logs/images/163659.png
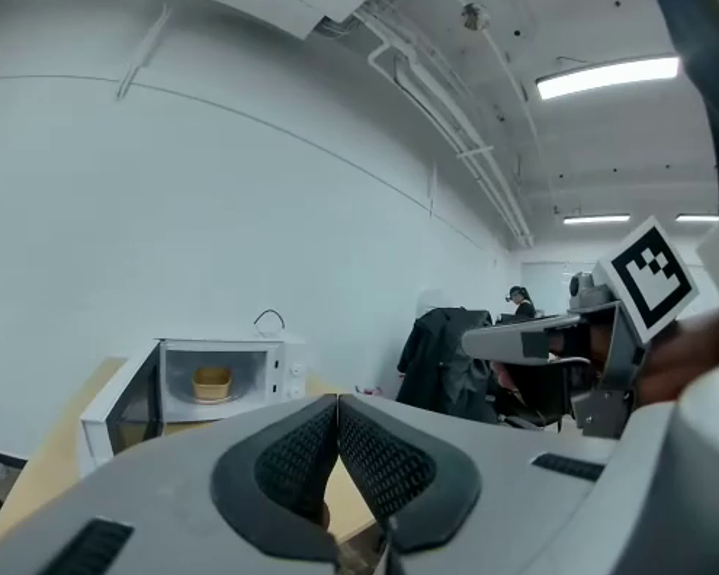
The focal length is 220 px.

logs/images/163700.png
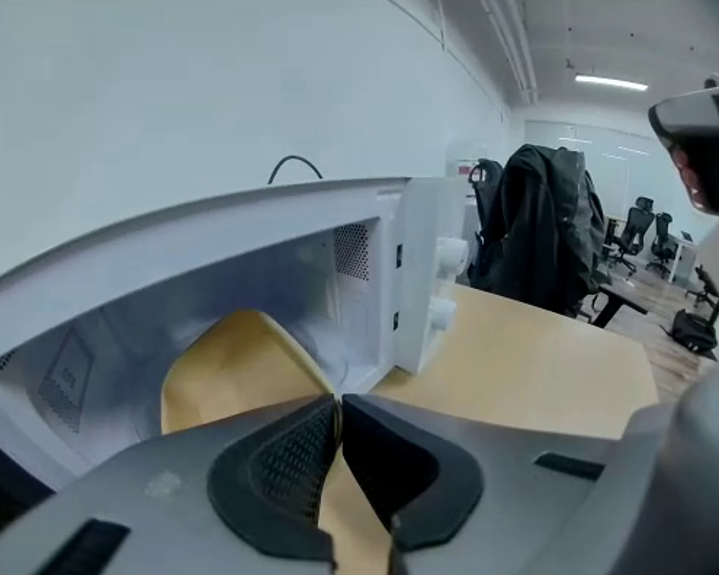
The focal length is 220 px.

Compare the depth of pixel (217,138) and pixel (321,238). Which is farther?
Pixel (217,138).
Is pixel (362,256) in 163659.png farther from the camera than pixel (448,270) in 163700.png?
Yes.
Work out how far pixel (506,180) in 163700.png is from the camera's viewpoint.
2.0 feet.
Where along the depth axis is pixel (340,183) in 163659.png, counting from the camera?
4.5 feet.
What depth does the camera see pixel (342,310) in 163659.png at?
4.7 feet.
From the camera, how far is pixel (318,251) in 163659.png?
4.3 feet.
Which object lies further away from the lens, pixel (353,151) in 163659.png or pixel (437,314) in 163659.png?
Pixel (353,151) in 163659.png.
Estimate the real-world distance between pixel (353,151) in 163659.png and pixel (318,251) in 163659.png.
2.7 feet.
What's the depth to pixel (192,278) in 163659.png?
2.7 feet.
